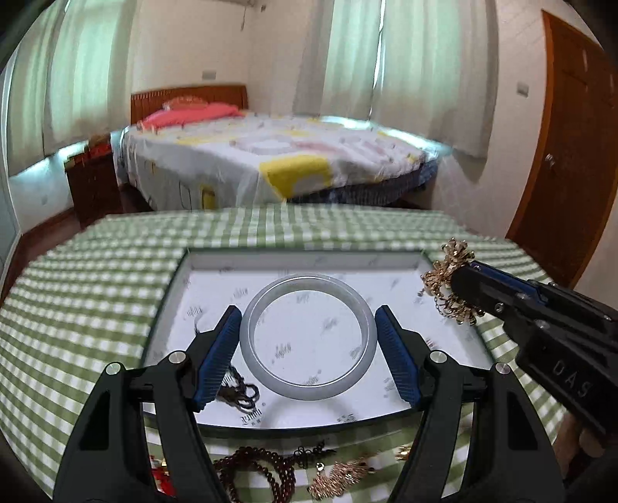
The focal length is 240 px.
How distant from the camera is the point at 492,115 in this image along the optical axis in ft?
3.33

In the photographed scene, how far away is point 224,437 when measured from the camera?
13.4cm

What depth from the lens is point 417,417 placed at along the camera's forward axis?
0.16 metres

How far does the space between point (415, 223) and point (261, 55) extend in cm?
266.5

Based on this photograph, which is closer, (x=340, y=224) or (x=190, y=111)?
(x=340, y=224)

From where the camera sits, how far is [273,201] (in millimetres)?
495

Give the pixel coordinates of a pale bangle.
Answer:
(309, 390)

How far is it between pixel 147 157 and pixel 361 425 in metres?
1.33

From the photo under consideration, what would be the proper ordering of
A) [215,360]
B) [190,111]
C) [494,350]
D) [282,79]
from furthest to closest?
[282,79] → [190,111] → [494,350] → [215,360]

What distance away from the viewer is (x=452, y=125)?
1208mm

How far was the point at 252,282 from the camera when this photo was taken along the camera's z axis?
0.28m

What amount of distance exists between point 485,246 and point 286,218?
1.447 ft

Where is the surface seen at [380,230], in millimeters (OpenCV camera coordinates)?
(132, -37, 431)

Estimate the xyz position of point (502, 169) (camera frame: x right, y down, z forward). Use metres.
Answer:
(1.291, -0.539, 1.134)

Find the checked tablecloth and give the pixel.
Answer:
(77,309)

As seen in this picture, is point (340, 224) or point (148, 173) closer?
point (340, 224)

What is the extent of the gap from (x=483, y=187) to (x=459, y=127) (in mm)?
444

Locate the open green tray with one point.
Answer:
(301, 261)

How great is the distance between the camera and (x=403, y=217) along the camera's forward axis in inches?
21.09

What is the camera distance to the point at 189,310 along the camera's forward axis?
236 millimetres
